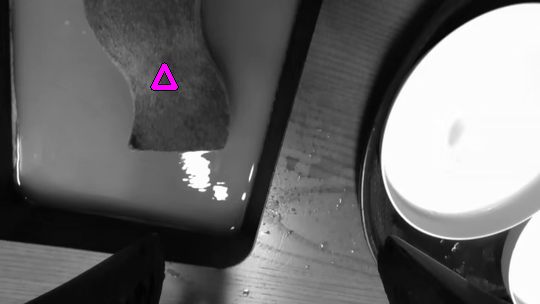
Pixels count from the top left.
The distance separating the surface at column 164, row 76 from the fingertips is 13.0 cm.
